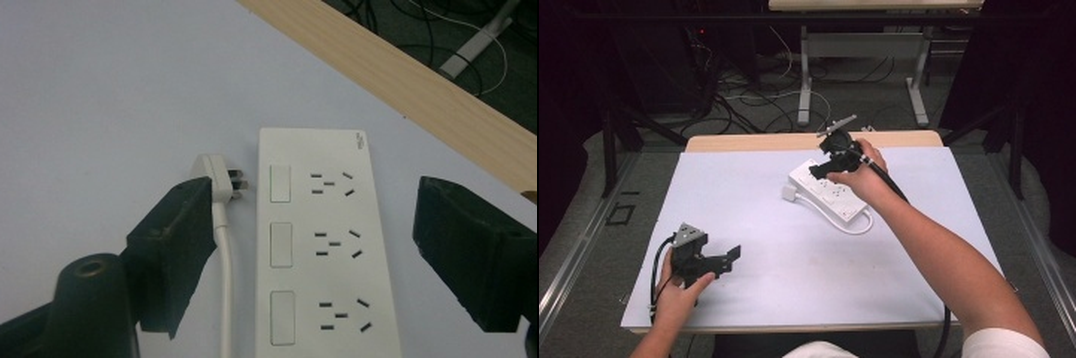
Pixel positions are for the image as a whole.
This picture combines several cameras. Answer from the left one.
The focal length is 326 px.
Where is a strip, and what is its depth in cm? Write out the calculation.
Position in the image: (327, 247)
Opposite edges: (257, 242), (382, 242)
Apparent size = 382 - 257 = 125 px
Actual size ≈ 8.3 cm
Distance from the camera = focal length * actual size / apparent size = 326 * 8.3 / 125 = 21.6 cm
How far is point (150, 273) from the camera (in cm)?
6.8
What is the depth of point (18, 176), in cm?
24.4
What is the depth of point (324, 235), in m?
0.216
